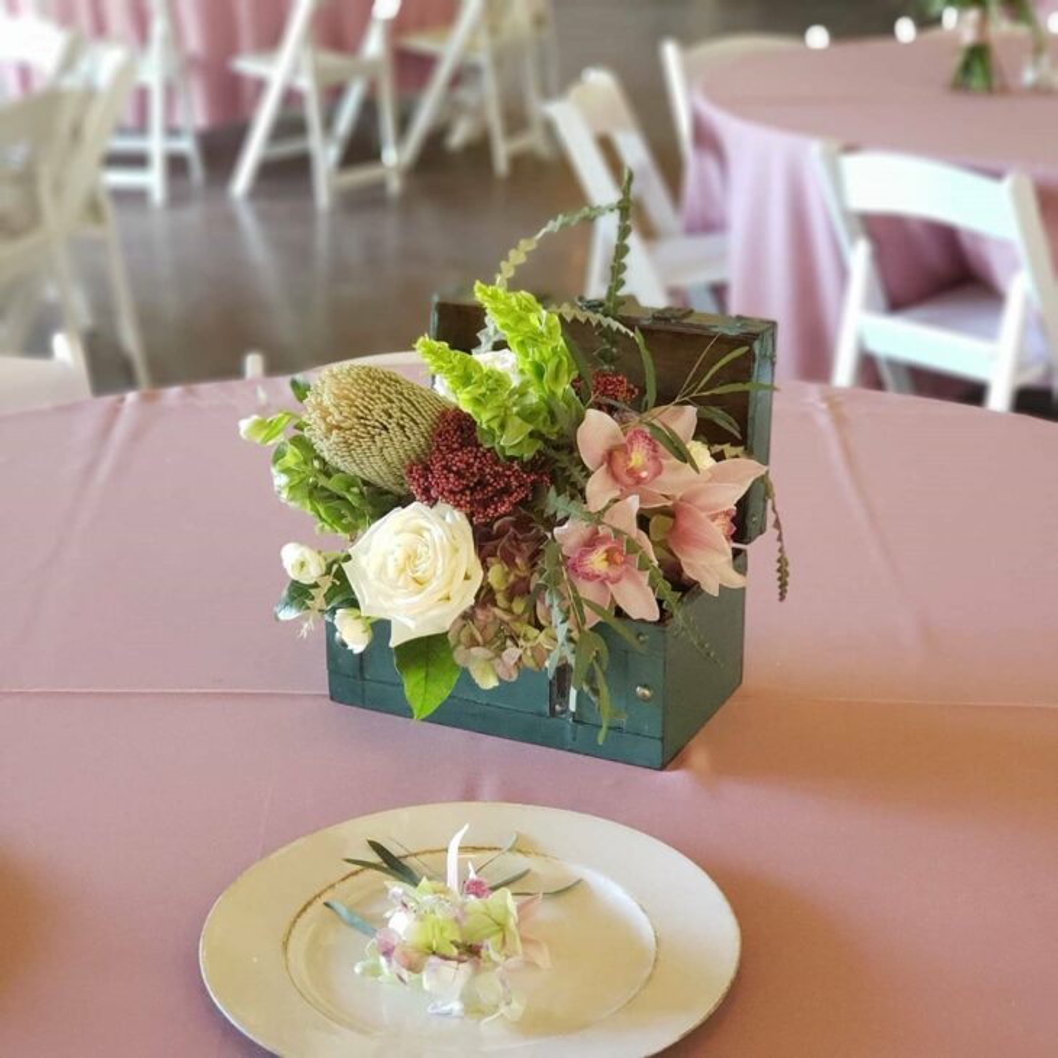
What's the depth to the teal wooden box at [665, 654]? Reply in plain English.
Answer: Judging by eye, the teal wooden box at [665, 654] is 1.96 meters from the camera.
